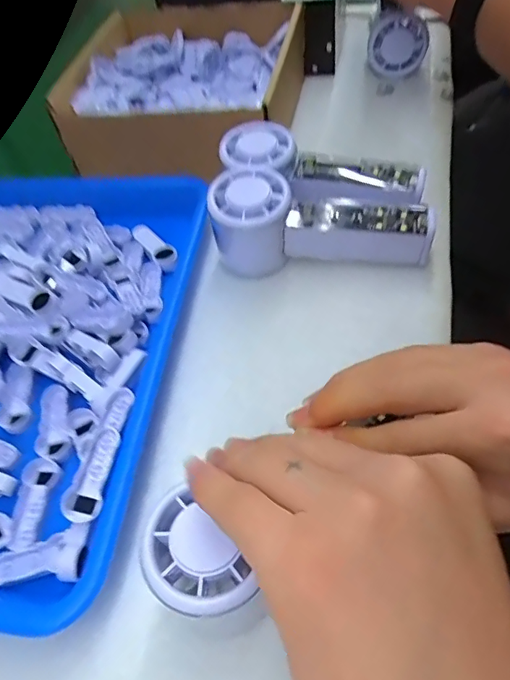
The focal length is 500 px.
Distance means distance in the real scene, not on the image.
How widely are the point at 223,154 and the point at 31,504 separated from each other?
27.1cm

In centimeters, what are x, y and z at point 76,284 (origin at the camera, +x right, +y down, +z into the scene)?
(-13.1, -4.0, 36.9)

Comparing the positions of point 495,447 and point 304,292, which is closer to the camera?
point 495,447

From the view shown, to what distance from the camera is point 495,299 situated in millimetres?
619

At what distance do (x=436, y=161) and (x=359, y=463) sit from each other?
0.372 metres

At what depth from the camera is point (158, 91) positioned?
0.505 meters

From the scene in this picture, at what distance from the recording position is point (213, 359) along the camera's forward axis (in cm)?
33.5

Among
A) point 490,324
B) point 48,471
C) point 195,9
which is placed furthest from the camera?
point 490,324

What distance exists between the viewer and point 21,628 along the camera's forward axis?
0.760 feet

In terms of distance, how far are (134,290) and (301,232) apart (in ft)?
0.422

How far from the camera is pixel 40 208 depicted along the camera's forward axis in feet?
1.471

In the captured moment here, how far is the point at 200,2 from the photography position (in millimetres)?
518

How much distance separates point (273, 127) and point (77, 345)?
0.220 meters

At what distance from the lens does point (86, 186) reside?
1.454ft

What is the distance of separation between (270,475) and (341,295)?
0.686 feet

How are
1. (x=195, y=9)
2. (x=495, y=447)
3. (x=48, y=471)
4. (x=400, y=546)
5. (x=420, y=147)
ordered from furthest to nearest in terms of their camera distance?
(x=195, y=9) > (x=420, y=147) > (x=48, y=471) > (x=495, y=447) > (x=400, y=546)

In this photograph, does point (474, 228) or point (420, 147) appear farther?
point (474, 228)

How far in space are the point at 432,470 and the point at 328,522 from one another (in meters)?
0.038

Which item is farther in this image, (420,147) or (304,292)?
(420,147)

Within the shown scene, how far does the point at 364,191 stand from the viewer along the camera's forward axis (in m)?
0.378

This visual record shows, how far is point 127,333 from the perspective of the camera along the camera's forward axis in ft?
1.071

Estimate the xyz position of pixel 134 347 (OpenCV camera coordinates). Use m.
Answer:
(-0.079, 0.005, 0.333)

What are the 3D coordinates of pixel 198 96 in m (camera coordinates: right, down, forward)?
(-0.055, -0.238, 0.495)
